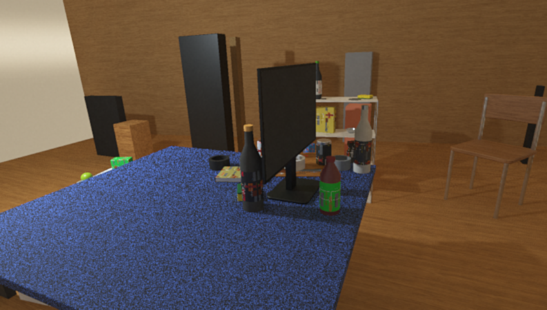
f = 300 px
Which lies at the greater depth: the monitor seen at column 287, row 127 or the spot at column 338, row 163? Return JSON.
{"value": "spot at column 338, row 163"}
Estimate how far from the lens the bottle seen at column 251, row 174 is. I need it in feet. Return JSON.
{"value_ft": 3.3}
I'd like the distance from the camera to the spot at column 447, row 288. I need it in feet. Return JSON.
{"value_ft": 5.2}
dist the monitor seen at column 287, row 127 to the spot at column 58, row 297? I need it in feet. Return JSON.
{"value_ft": 2.6}
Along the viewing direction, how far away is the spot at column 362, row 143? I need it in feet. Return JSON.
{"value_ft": 4.3}
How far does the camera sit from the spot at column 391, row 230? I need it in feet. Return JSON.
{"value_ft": 7.0}
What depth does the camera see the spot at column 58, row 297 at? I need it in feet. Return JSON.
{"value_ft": 2.3}
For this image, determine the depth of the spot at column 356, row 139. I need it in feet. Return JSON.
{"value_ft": 4.4}
